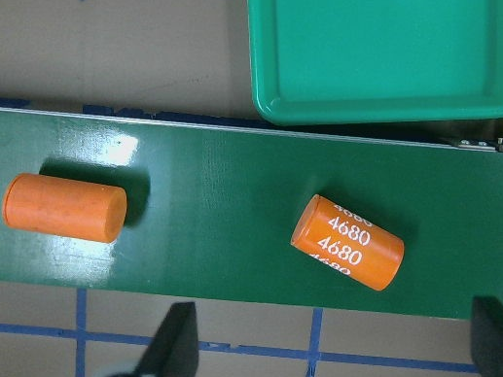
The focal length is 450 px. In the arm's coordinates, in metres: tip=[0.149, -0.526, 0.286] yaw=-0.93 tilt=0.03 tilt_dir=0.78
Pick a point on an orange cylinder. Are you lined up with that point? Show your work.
Orange cylinder: at (41, 204)
Going straight down, the gripper lands at: (314, 196)
Gap right in the image ≈ -0.216 m
Gap up in the image ≈ 0.001 m
Image right, in the arm's axes = (cos(yaw), sin(yaw)) = (cos(-0.93), sin(-0.93)) = (0.598, -0.802)
Image up, in the arm's axes = (-sin(yaw), cos(yaw)) = (0.802, 0.598)
Move = gap right × image right + gap up × image up = -0.216 × (0.598, -0.802) + 0.001 × (0.802, 0.598) = (-0.128, 0.174) m
Target = tip + move = (0.149, -0.526) + (-0.128, 0.174) = (0.021, -0.352) m
Distance to move = √((-0.128)² + 0.174²) = 0.216 m
Lined up (within 0.02 m)? 0.216 ≥ 0.02, so no
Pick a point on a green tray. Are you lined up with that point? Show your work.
Green tray: at (389, 16)
Going straight down, the gripper lands at: (314, 196)
Gap right in the image ≈ 0.074 m
Gap up in the image ≈ 0.158 m
Image right, in the arm's axes = (cos(yaw), sin(yaw)) = (cos(-0.93), sin(-0.93)) = (0.598, -0.802)
Image up, in the arm's axes = (-sin(yaw), cos(yaw)) = (0.802, 0.598)
Move = gap right × image right + gap up × image up = 0.074 × (0.598, -0.802) + 0.158 × (0.802, 0.598) = (0.171, 0.035) m
Target = tip + move = (0.149, -0.526) + (0.171, 0.035) = (0.320, -0.491) m
Distance to move = √(0.171² + 0.035²) = 0.175 m
Lined up (within 0.02 m)? 0.175 ≥ 0.02, so no
